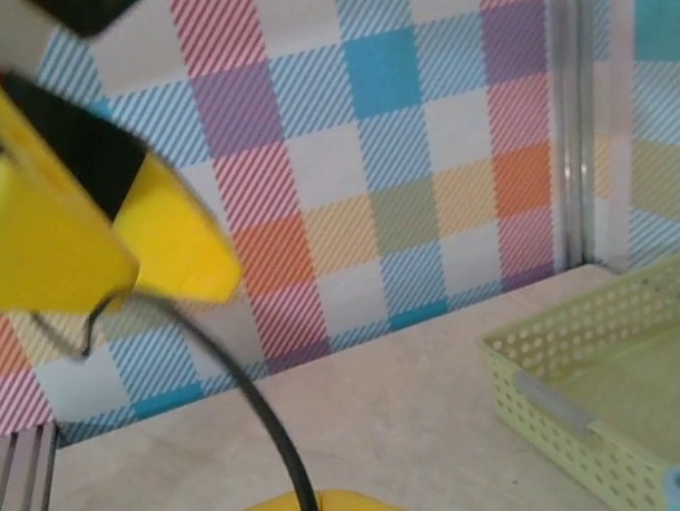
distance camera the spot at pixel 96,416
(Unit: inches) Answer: ~28.1 in.
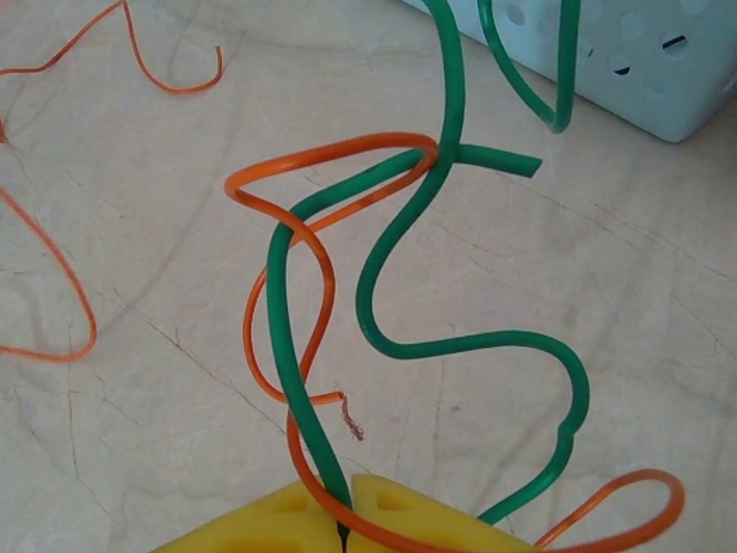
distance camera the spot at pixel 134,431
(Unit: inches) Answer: ~6.7 in.
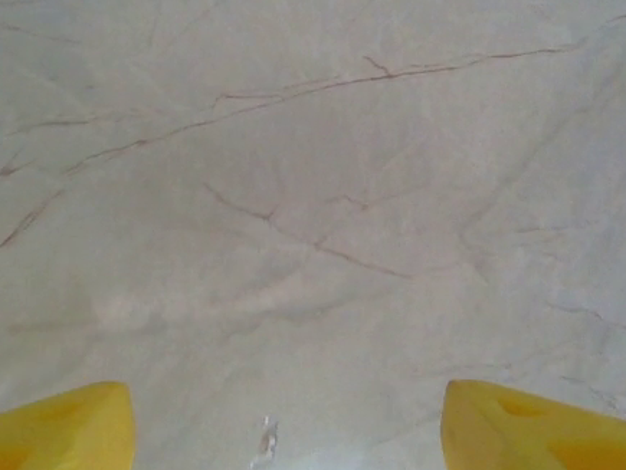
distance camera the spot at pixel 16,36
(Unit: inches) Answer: ~3.2 in.
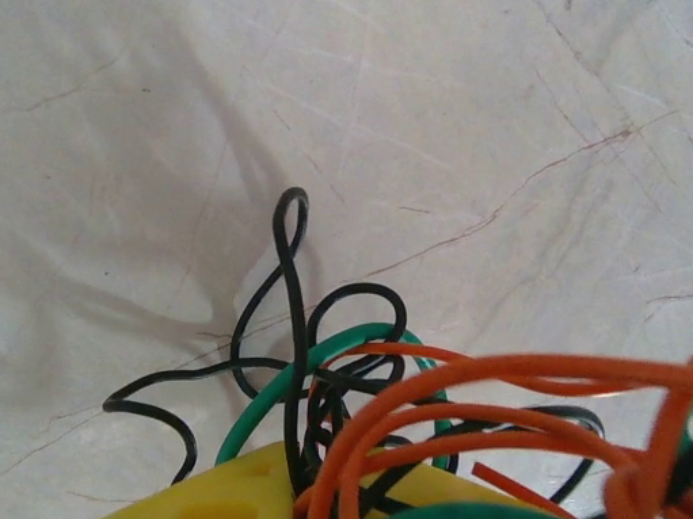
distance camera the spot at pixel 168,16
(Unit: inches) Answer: ~3.4 in.
